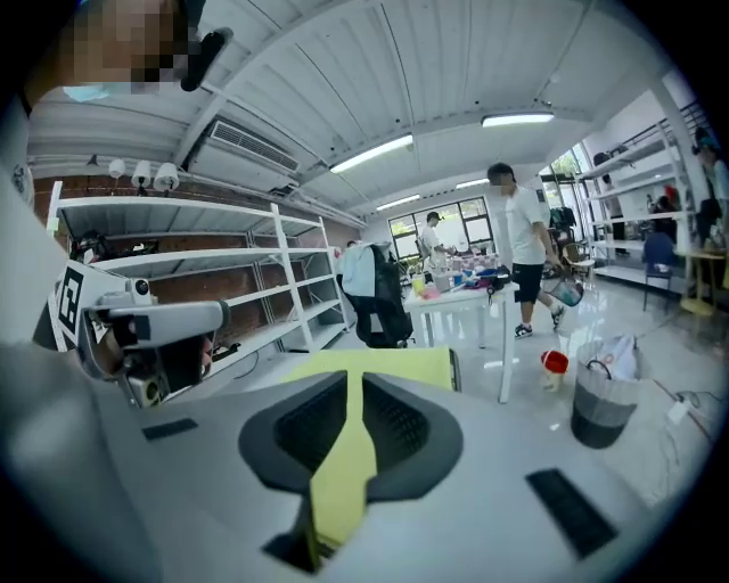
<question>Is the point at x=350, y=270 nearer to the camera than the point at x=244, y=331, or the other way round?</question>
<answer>The point at x=350, y=270.</answer>
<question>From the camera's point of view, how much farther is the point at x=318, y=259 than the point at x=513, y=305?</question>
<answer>2.16 m.</answer>
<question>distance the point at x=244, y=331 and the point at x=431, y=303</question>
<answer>2.04 m.</answer>
